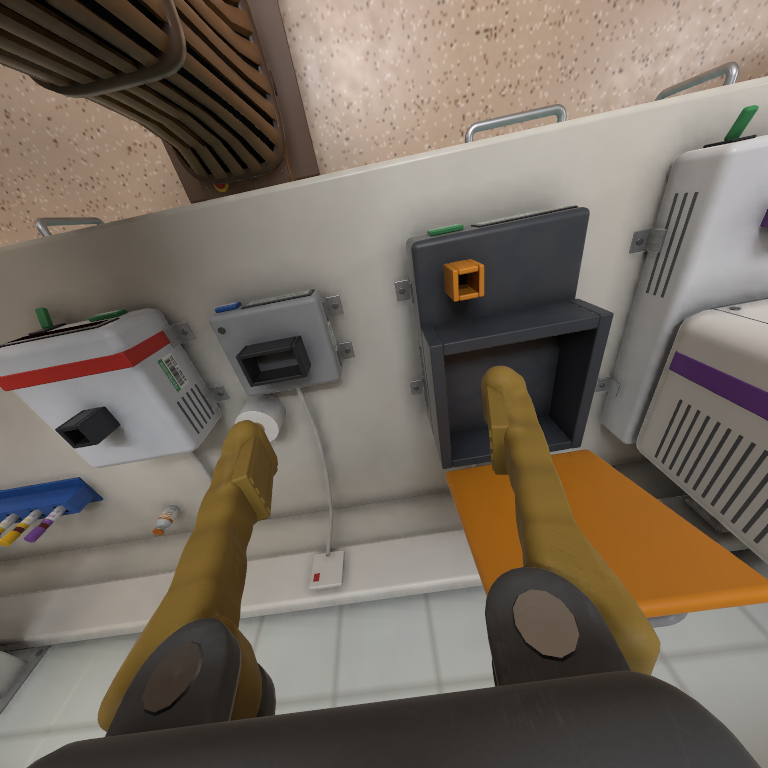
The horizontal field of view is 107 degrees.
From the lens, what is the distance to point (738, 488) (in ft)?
1.09

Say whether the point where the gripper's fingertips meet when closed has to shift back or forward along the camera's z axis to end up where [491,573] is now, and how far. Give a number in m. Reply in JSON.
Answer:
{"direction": "forward", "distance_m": 0.111}

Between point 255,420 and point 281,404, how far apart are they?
5.3 cm

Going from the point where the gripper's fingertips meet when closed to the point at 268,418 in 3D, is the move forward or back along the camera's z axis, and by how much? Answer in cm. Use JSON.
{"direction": "forward", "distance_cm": 32.0}

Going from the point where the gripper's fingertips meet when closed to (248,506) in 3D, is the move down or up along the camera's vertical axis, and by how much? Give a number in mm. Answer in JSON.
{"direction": "down", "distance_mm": 28}

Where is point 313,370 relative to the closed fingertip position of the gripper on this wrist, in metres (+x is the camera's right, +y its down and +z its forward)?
(-0.098, -0.036, 0.279)

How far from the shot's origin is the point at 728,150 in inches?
11.36

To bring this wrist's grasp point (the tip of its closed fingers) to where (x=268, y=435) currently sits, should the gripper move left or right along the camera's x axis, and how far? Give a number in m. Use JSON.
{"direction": "left", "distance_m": 0.188}

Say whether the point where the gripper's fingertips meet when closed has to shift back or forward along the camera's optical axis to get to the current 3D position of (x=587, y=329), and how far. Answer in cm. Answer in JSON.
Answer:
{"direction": "forward", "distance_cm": 17.6}

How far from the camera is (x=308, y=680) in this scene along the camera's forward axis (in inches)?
16.77

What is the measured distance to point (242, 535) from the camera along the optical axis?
0.304 ft

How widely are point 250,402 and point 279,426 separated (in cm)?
6.3

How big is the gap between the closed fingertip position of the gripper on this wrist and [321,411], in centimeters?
39.5

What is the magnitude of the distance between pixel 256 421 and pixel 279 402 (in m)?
0.05

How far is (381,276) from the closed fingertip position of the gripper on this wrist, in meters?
0.31

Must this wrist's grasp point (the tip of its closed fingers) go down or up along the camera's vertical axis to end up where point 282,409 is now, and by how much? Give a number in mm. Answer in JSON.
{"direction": "down", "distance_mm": 28}

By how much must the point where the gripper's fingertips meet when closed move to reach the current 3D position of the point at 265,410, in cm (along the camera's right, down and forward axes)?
(-18.6, 2.6, 32.1)

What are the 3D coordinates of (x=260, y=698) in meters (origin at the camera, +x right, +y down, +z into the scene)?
(-0.025, 0.064, 0.057)

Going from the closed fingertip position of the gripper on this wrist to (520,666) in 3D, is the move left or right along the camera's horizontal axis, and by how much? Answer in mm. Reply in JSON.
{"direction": "right", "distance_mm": 25}

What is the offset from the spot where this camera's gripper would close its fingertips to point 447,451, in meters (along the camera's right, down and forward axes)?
(0.094, 0.078, 0.262)
